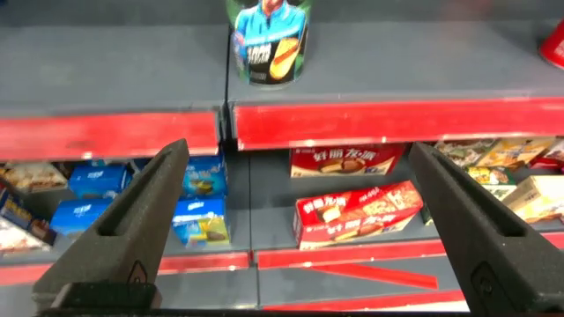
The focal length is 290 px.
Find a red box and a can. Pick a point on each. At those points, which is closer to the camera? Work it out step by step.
Red box: at (339, 217), depth: about 50.3 cm
Can: at (269, 21), depth: about 22.4 cm
Compare the depths: 22.4 < 50.3
Closer to the camera: can
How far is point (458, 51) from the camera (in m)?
0.309
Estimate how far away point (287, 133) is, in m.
0.271
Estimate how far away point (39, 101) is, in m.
0.262
